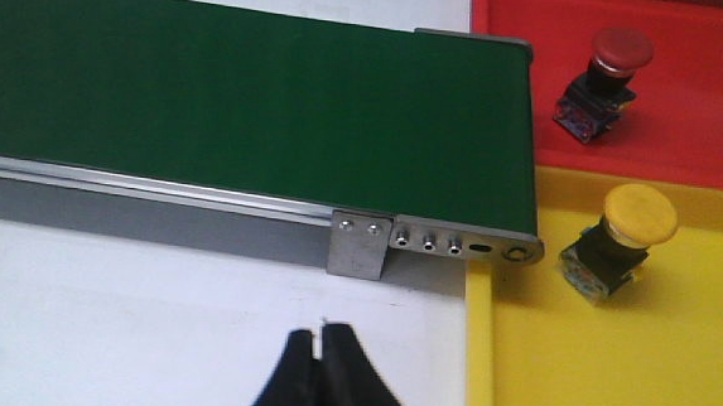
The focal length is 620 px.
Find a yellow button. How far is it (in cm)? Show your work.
Pixel: (640, 213)
Opposite edges: (606, 215), (676, 215)
Apparent size = 676 − 606 = 70 px
Actual size ≈ 3.6 cm
Distance = focal length × actual size / apparent size = 620 × 3.6 / 70 = 31.9 cm
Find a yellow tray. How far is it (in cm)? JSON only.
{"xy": [594, 402], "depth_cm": 34.6}
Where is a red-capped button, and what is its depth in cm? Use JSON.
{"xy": [623, 49], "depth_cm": 39.8}
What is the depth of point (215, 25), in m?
0.410
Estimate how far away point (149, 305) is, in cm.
37.5
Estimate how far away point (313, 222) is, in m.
0.346
